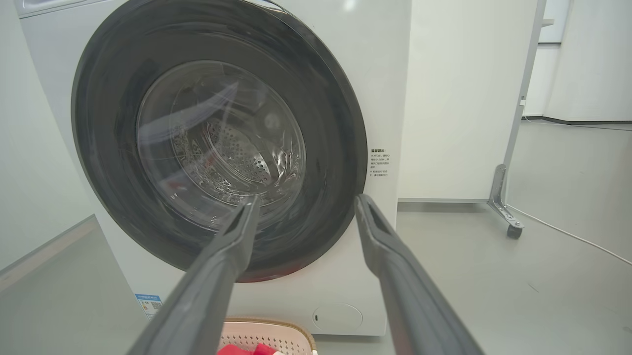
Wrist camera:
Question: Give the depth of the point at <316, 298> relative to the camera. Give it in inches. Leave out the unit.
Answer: 20.2

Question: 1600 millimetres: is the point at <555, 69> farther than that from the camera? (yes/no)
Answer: Yes

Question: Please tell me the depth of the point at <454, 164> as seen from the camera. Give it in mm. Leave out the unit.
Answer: 994

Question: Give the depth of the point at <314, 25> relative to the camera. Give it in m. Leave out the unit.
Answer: 0.324

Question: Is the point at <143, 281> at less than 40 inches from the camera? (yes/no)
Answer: Yes

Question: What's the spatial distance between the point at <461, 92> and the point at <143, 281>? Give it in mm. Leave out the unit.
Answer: 1133

